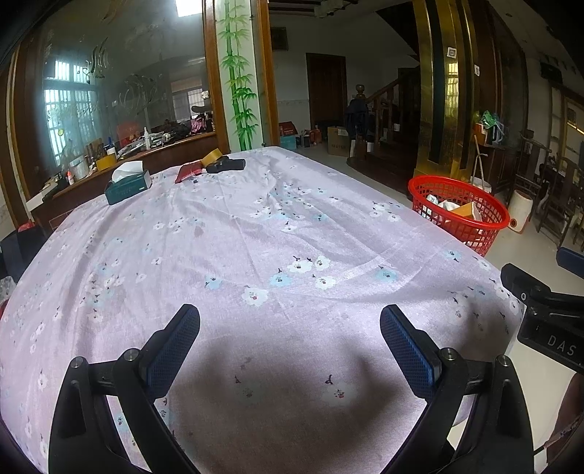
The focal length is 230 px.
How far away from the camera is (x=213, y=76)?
75.4 centimetres

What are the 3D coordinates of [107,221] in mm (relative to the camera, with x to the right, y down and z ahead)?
(-428, -51, 395)

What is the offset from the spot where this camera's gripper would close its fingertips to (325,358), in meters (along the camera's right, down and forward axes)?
(0.027, 0.053, 0.021)

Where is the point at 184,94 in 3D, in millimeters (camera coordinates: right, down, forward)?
(-523, -727, 836)

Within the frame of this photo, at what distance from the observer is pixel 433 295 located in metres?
0.180

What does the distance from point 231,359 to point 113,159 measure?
42.04 inches

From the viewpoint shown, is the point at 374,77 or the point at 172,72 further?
the point at 374,77

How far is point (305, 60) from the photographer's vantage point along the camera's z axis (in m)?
3.533

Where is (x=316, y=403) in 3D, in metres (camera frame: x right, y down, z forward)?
(0.017, 0.108, 0.123)

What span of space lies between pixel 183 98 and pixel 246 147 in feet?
1.488

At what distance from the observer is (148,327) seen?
182mm

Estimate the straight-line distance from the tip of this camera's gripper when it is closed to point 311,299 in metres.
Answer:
0.078

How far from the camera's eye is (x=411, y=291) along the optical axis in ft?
0.629

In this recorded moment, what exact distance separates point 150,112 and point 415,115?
323.5cm

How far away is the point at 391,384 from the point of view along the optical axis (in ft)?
0.403

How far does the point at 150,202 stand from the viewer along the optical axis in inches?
18.42

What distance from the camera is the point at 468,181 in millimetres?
1607

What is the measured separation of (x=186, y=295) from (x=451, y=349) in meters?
0.234

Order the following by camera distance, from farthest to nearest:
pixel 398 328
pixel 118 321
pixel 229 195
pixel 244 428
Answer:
pixel 229 195
pixel 118 321
pixel 244 428
pixel 398 328

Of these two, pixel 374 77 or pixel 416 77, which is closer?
pixel 416 77

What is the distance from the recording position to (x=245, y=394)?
13.2cm

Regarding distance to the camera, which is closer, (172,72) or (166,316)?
(166,316)

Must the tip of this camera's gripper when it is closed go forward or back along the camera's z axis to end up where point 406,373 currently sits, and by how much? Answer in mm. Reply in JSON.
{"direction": "back", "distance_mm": 59}

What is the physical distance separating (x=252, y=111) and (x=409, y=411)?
49.52 inches

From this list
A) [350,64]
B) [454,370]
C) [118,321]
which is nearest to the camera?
[454,370]

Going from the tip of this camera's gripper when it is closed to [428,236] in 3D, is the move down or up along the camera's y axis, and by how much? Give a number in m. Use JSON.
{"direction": "up", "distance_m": 0.044}

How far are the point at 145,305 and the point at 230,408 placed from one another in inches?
6.15
